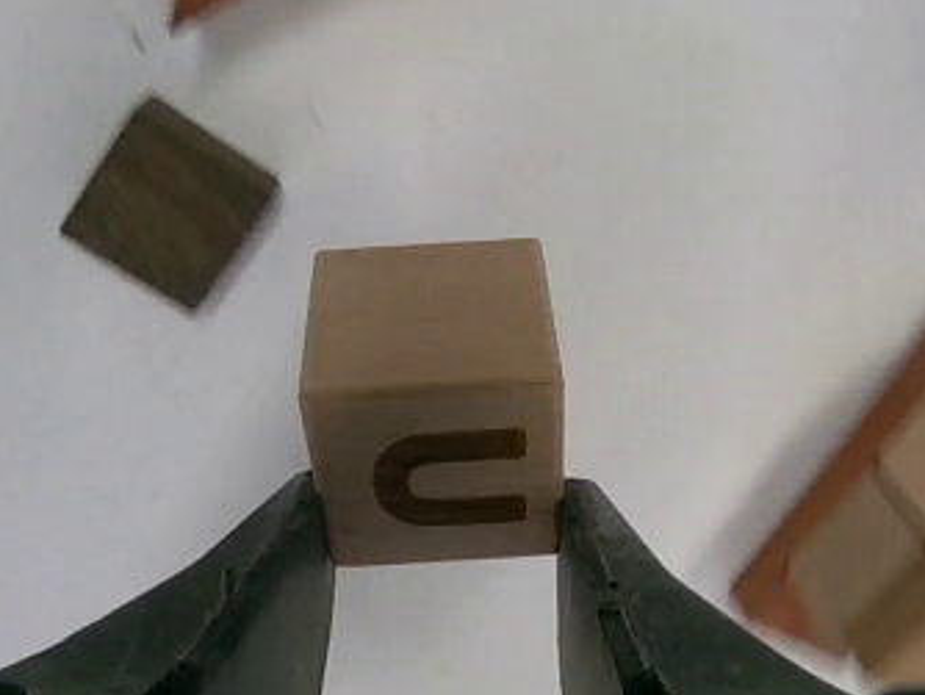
If the dark brown square stays put, which way does the light tan cube seen at (433, 372) go to reach it, right or left?
left
Based on the photo, is the light tan cube seen at (433, 372) too wide to grip with fingers that open to 14 mm? Answer yes or no.
yes
Is a gripper opening of 70 mm wide enough to fit around the dark brown square? Answer yes or no.
yes
